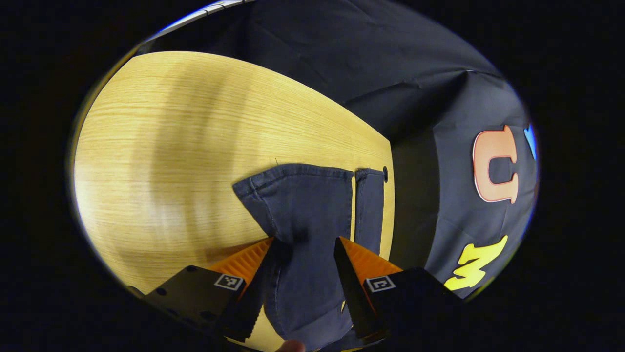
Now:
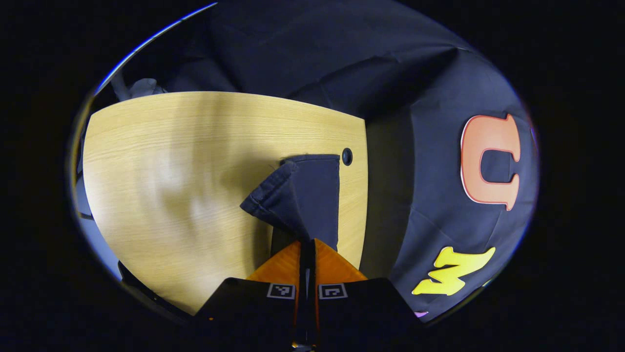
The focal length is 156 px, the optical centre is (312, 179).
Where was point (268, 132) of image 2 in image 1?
[346, 143]
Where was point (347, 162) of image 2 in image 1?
[386, 179]
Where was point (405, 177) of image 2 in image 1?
[430, 190]
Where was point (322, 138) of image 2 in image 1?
[373, 154]
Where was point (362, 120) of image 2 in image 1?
[388, 142]
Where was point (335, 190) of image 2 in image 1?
[382, 205]
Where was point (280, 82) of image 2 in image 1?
hidden
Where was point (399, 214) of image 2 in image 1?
[427, 224]
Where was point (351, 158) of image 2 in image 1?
[387, 175]
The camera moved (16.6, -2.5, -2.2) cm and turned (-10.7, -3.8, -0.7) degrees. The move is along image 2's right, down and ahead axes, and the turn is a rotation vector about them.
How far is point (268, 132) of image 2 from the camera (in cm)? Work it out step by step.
In image 1: (346, 143)
Lens distortion: too large to triangulate
Depth ≈ 27.8 cm
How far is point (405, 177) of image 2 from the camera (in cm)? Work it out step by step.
In image 1: (430, 190)
Lens distortion: too large to triangulate
Depth ≈ 46.1 cm
